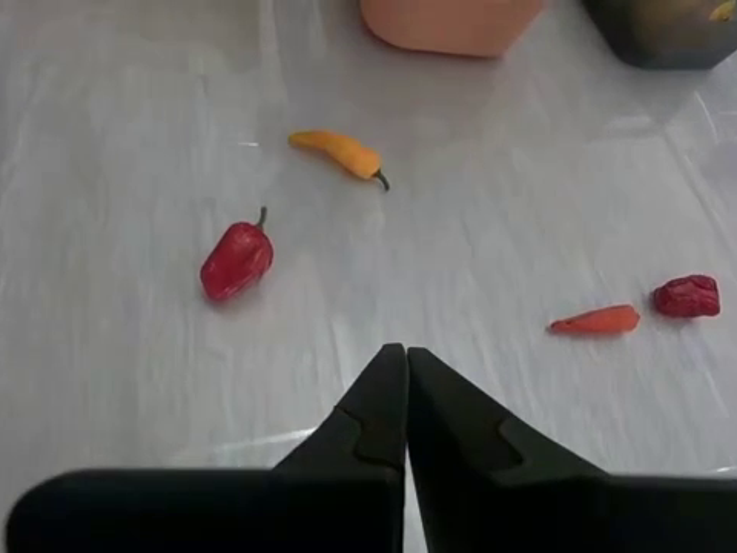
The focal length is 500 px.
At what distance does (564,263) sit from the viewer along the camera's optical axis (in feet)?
1.013

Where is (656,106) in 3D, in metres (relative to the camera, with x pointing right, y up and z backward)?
(0.237, 0.139, -0.410)

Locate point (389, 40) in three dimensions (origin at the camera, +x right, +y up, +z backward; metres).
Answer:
(0.014, 0.164, -0.347)

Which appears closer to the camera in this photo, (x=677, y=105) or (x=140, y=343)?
(x=140, y=343)

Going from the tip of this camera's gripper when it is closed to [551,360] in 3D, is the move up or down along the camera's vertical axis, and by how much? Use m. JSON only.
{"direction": "down", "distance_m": 0.027}

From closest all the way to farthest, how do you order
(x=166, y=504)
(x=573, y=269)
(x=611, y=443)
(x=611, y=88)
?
(x=166, y=504)
(x=611, y=443)
(x=573, y=269)
(x=611, y=88)

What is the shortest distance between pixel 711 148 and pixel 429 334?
1.029 feet

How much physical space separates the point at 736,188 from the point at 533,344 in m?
0.250

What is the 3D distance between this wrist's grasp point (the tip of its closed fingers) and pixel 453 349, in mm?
158

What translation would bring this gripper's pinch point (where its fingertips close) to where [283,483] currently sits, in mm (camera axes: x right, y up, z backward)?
(-15, 5, 75)

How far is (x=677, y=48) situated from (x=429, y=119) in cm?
25.0

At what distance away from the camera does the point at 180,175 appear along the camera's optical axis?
265 millimetres

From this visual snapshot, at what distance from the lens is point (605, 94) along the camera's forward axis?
0.399m

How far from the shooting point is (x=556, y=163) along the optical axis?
0.347 meters

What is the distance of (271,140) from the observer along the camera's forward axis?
0.292 metres

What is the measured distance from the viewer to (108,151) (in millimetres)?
260

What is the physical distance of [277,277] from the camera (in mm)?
254

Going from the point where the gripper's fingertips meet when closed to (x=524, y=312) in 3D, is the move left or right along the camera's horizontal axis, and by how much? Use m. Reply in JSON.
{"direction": "right", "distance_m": 0.080}

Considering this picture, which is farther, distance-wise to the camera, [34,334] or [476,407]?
[34,334]

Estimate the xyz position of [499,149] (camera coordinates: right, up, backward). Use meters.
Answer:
(0.089, 0.086, -0.339)

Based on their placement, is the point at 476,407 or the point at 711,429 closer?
the point at 476,407

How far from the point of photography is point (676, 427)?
276mm

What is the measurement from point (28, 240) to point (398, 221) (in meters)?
0.187

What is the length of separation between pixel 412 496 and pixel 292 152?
19.6 centimetres

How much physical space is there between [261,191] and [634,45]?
34.7 cm

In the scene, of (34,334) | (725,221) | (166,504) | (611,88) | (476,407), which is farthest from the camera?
(611,88)

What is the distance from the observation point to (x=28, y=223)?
232 mm
